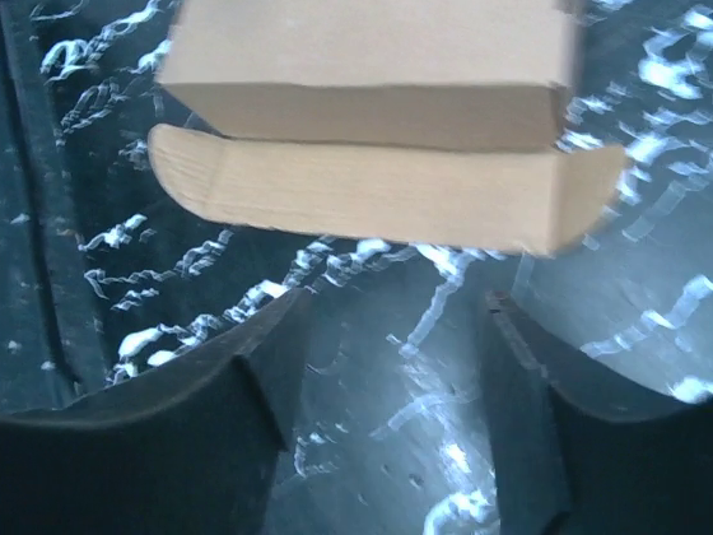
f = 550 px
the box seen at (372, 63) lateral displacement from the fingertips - 0.010 m to the left
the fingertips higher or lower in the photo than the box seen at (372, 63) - lower
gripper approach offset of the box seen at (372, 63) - 0.116 m
